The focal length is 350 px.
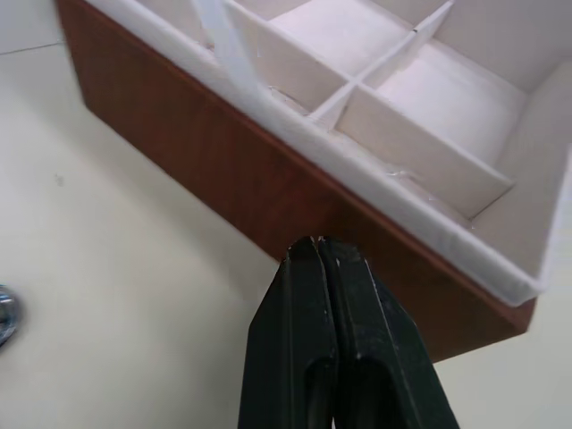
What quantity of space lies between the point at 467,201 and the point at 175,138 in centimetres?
12.0

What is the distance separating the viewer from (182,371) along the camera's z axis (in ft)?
0.344

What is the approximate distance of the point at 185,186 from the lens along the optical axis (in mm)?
138

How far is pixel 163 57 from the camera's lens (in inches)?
3.89

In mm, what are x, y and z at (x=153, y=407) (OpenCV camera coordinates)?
(-37, 55, 98)

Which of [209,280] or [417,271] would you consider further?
[209,280]

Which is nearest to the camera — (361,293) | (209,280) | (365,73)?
(361,293)

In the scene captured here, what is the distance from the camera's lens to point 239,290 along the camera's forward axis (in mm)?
122

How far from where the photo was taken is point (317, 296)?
0.065 metres

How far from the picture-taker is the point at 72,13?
10.8 cm

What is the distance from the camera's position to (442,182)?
151 millimetres

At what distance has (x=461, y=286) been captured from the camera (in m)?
0.082

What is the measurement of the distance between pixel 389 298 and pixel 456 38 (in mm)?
227

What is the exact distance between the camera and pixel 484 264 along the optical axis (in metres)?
0.079

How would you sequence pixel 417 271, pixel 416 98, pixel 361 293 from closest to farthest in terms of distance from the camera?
1. pixel 361 293
2. pixel 417 271
3. pixel 416 98

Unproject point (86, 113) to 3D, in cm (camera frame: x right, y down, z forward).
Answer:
(-8.6, -4.3, 15.1)

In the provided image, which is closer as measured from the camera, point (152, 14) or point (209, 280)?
point (152, 14)

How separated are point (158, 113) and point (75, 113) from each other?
6.0 centimetres

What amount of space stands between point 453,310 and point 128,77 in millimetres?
119

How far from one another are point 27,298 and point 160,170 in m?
0.063

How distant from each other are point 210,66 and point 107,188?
0.232ft

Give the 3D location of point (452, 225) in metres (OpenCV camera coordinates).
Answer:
(0.037, 0.003, 0.079)

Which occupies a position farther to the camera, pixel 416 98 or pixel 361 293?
pixel 416 98
